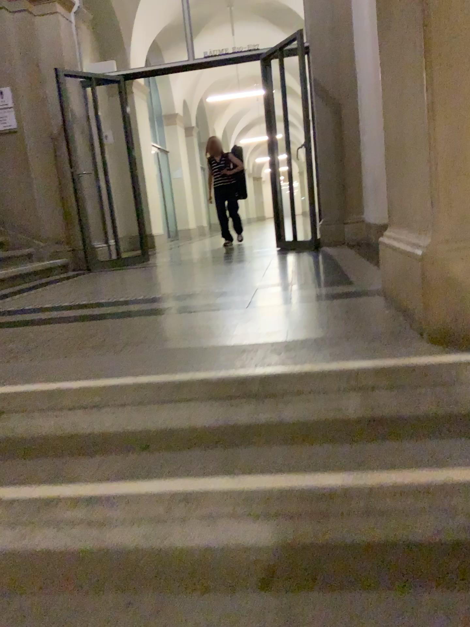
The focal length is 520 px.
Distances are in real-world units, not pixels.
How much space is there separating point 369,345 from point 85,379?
819 mm

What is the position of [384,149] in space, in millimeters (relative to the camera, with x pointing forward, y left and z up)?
(1979, -571, 596)

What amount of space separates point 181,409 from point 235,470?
31cm

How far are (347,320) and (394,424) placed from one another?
1.76 ft

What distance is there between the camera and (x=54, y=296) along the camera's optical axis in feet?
10.9

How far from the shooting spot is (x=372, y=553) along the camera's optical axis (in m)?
1.09

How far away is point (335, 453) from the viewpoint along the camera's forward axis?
3.99ft

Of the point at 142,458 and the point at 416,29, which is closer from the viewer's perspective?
the point at 142,458

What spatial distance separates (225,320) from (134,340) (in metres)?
0.37

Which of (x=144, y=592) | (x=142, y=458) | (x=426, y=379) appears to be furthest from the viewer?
(x=426, y=379)

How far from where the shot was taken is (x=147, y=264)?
14.1ft

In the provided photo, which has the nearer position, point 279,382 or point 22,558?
point 22,558

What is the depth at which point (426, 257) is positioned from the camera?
150cm

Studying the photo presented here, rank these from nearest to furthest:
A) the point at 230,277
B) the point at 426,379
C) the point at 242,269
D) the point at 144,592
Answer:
the point at 144,592 → the point at 426,379 → the point at 230,277 → the point at 242,269

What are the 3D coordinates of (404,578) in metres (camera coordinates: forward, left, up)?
(1.02, -0.33, -0.53)

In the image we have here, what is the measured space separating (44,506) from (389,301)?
142 cm

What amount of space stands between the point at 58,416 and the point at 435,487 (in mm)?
1023

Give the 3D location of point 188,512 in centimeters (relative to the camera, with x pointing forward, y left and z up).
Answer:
(120, 10, -47)

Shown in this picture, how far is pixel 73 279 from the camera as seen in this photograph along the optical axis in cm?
399

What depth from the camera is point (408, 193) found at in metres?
1.86

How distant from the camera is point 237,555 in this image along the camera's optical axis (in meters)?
1.13

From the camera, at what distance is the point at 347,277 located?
9.10 ft

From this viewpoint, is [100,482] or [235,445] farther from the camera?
[235,445]
